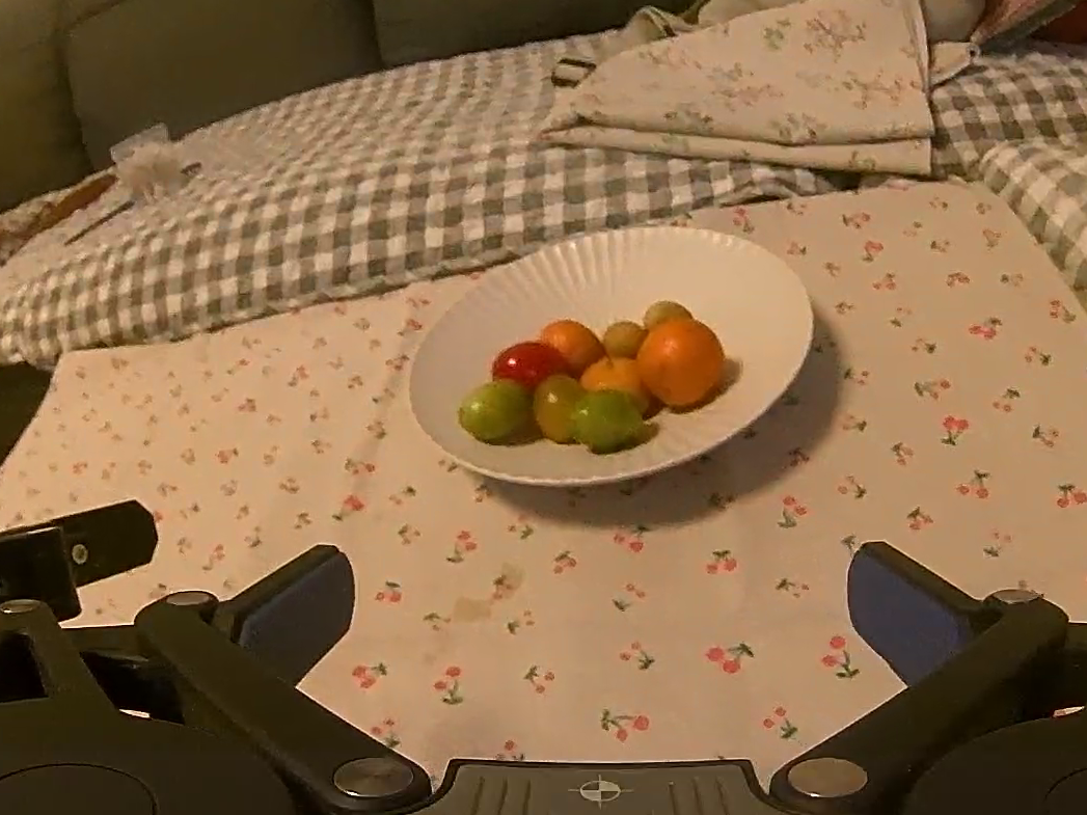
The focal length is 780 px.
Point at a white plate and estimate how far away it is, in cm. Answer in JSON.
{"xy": [736, 287], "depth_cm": 42.7}
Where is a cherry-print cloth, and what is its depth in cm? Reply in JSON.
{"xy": [961, 423], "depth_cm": 33.6}
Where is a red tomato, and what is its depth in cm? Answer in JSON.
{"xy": [528, 361], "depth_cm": 39.0}
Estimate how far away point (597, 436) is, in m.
0.348
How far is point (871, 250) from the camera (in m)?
0.460
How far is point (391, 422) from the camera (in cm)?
44.3
